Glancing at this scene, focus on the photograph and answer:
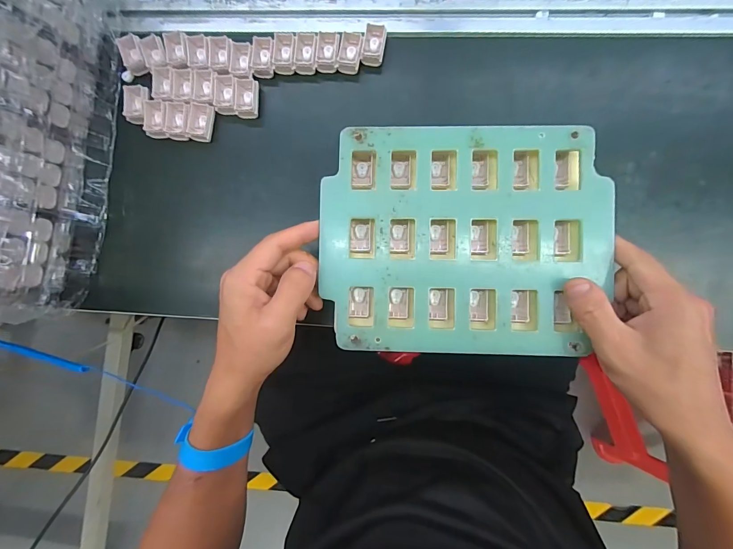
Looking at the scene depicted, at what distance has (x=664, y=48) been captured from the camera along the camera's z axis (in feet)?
1.107

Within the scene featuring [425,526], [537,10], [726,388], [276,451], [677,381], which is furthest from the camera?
[726,388]

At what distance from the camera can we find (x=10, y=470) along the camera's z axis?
1.136 m

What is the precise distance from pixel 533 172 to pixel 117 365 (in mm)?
1121

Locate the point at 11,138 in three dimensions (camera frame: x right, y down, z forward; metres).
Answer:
(-0.296, -0.114, 0.295)

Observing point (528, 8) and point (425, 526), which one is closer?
point (425, 526)

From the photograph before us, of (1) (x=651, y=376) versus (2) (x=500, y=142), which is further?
(2) (x=500, y=142)

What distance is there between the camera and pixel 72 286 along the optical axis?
13.74 inches

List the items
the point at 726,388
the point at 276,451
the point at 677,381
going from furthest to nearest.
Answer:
the point at 726,388 → the point at 276,451 → the point at 677,381

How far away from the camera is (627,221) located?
33.4 cm

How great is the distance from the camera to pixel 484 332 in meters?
0.277

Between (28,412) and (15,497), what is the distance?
26.1 cm

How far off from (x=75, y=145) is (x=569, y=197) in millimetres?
455

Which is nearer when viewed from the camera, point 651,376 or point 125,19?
point 651,376

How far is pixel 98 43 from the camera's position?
354 mm

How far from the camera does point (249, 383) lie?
269 millimetres

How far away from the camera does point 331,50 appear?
358 mm

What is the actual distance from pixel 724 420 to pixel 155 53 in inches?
22.50

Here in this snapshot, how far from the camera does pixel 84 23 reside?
33.9cm

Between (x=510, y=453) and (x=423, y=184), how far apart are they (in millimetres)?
292

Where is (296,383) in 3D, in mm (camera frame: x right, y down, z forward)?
(-85, 133, 430)

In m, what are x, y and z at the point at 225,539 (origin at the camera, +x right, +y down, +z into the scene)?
(-0.126, 0.237, 0.317)

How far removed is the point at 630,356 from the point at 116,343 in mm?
1145
